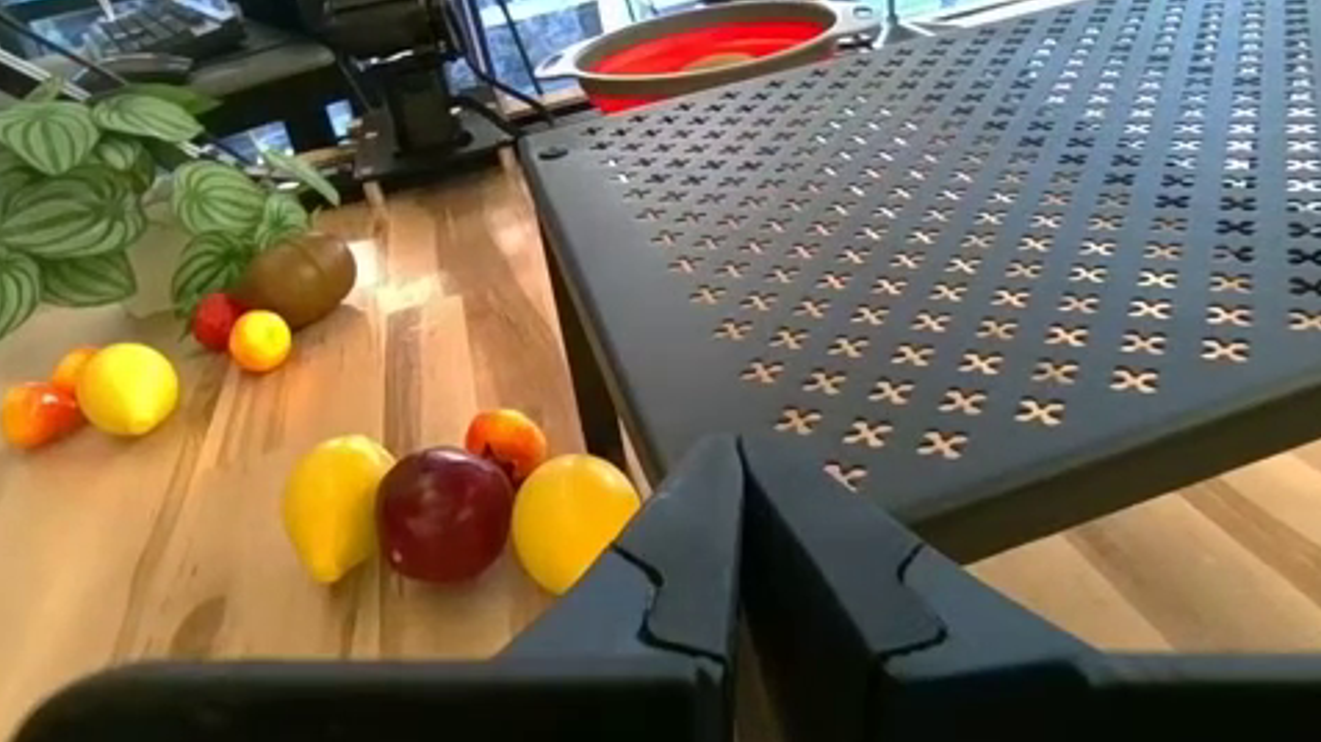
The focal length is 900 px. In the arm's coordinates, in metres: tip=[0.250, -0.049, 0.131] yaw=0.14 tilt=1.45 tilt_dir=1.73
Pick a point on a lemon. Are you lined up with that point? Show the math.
Lemon: at (131, 375)
Spot straight below the gripper: (766, 542)
Offset right in the picture ≈ -0.310 m
Offset up in the picture ≈ 0.298 m
Picture right, in the arm's axes = (cos(yaw), sin(yaw)) = (cos(0.14), sin(0.14)) = (0.990, 0.140)
Picture up, in the arm's axes = (-sin(yaw), cos(yaw)) = (-0.140, 0.990)
Move = offset right × picture right + offset up × picture up = -0.310 × (0.990, 0.140) + 0.298 × (-0.140, 0.990) = (-0.349, 0.252) m
Goal = tip + move = (0.250, -0.049) + (-0.349, 0.252) = (-0.099, 0.203) m
Length of the move = √((-0.349)² + 0.252²) = 0.430 m
Lined up (within 0.02 m)? 0.430 ≥ 0.02, so no
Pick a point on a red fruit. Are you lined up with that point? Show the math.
Red fruit: at (444, 488)
Spot straight below the gripper: (766, 542)
Offset right in the picture ≈ -0.107 m
Offset up in the picture ≈ 0.155 m
Picture right, in the arm's axes = (cos(yaw), sin(yaw)) = (cos(0.14), sin(0.14)) = (0.990, 0.140)
Picture up, in the arm's axes = (-sin(yaw), cos(yaw)) = (-0.140, 0.990)
Move = offset right × picture right + offset up × picture up = -0.107 × (0.990, 0.140) + 0.155 × (-0.140, 0.990) = (-0.128, 0.138) m
Goal = tip + move = (0.250, -0.049) + (-0.128, 0.138) = (0.122, 0.089) m
Length of the move = √((-0.128)² + 0.138²) = 0.188 m
Lined up (within 0.02 m)? 0.188 ≥ 0.02, so no
